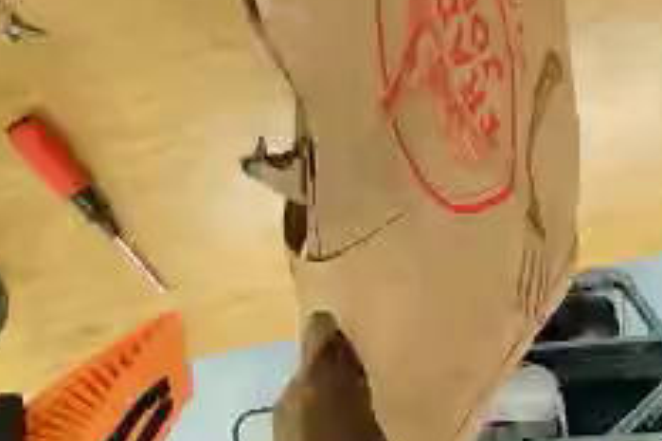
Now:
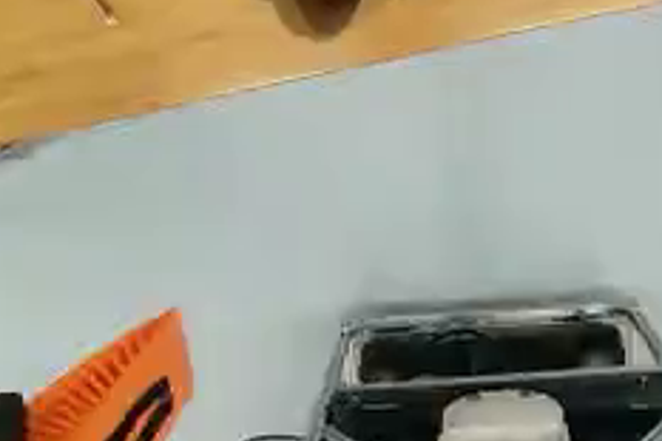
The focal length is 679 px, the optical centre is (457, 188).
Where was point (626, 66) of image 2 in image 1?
hidden
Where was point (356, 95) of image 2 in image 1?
hidden
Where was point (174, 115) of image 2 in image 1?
hidden
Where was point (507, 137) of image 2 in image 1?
hidden
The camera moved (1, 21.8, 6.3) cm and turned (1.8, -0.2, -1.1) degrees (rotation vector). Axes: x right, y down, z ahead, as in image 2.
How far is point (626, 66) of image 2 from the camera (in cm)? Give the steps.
Same point in image 1: hidden, so can't triangulate
Depth by eye ≈ 120.8 cm
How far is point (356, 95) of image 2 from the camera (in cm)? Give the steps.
Same point in image 1: hidden, so can't triangulate
Depth by eye ≈ 120.3 cm
